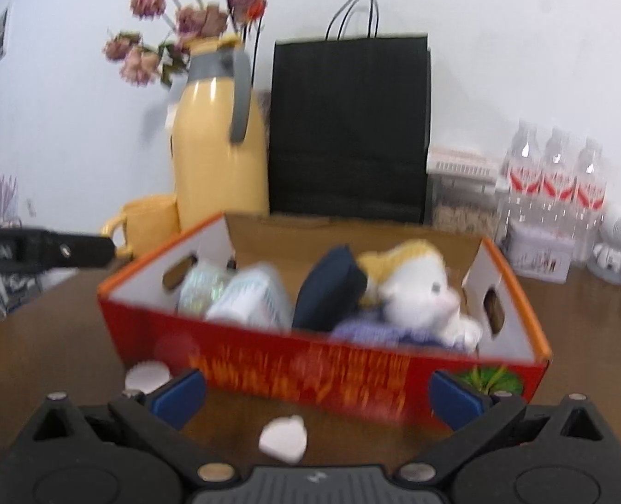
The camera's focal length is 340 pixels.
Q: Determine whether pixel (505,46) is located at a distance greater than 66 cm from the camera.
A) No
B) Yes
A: A
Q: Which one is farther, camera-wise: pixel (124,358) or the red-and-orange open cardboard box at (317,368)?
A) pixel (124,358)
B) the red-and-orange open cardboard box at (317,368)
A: A
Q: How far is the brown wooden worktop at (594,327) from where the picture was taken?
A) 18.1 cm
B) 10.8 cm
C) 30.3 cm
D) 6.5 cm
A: C
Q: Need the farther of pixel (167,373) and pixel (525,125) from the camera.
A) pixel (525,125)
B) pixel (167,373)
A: A
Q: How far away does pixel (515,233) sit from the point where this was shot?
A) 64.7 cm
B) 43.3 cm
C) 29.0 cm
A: B
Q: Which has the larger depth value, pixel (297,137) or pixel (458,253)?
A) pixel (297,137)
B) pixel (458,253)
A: A
